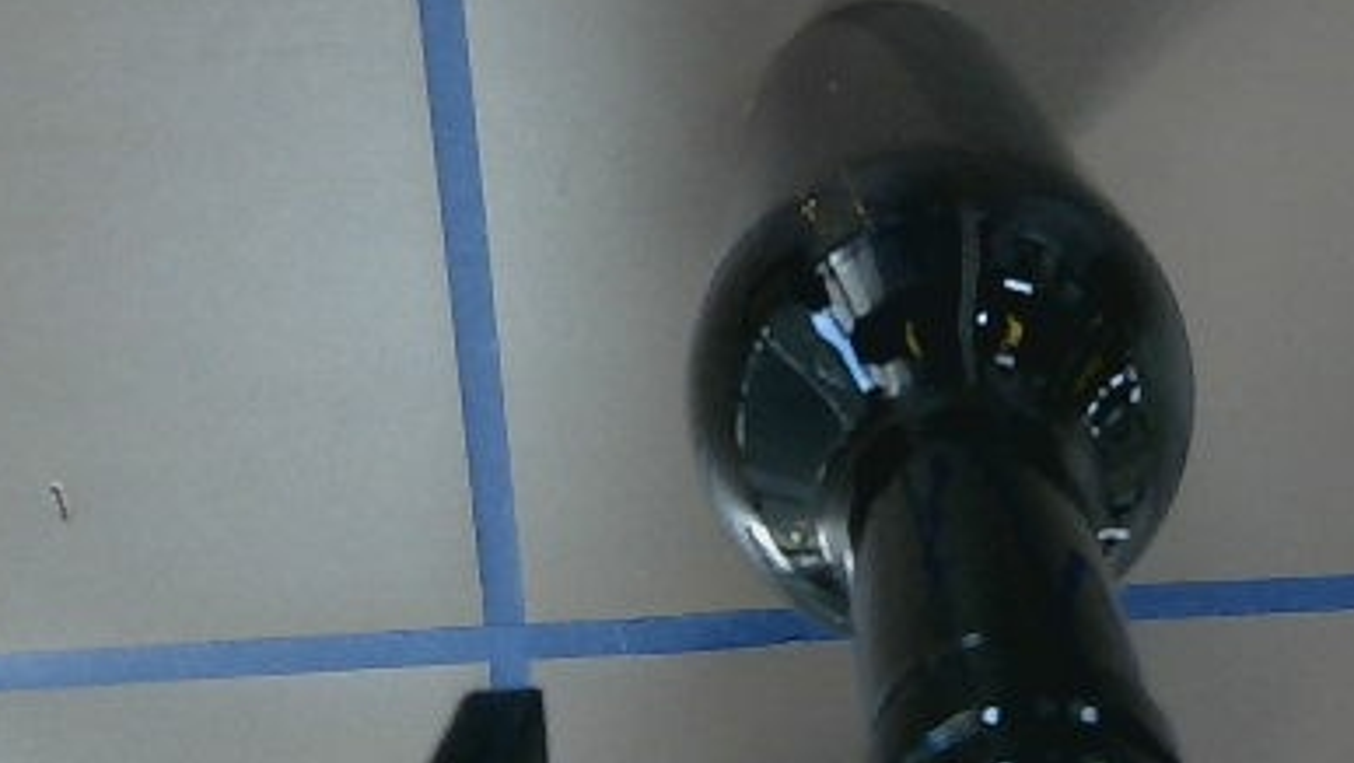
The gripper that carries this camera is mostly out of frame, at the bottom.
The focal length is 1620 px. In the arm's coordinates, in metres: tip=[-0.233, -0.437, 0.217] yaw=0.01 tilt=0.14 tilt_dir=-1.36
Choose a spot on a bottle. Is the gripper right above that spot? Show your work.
Bottle: pixel (939, 344)
Spot straight below the gripper: (985, 736)
Gap right in the picture: about -0.001 m
Gap up in the picture: about 0.023 m
Picture right, in the arm's axes = (cos(yaw), sin(yaw)) = (cos(0.01), sin(0.01)) = (1.000, 0.010)
Picture up, in the arm's axes = (-sin(yaw), cos(yaw)) = (-0.010, 1.000)
Move = gap right * picture right + gap up * picture up = -0.001 * (1.000, 0.010) + 0.023 * (-0.010, 1.000) = (-0.001, 0.023) m
New position = tip + move = (-0.233, -0.437) + (-0.001, 0.023) = (-0.234, -0.414) m
Distance to move = sqrt((-0.001)^2 + 0.023^2) = 0.023 m
Lined up (within 0.02 m)? 0.023 >= 0.02, so no
